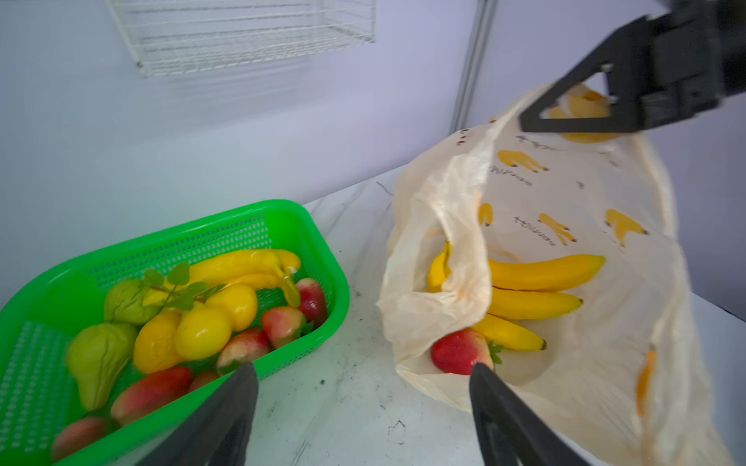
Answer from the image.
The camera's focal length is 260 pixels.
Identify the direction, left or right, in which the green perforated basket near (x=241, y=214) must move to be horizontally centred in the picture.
right
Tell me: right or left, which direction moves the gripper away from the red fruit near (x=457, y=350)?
left
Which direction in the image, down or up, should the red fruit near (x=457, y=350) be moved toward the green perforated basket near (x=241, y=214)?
up
